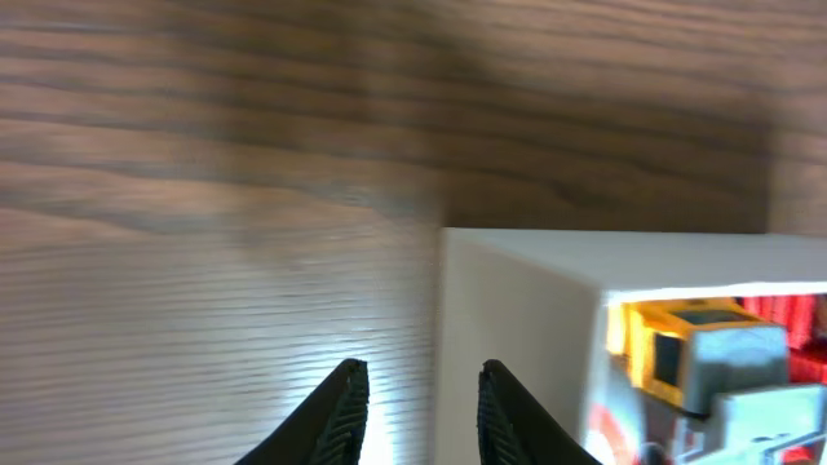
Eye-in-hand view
the truck located at <704, 406> distance along gripper axis: 1 in
the truck located at <704, 406> left/right from fingers: 4 in to the right
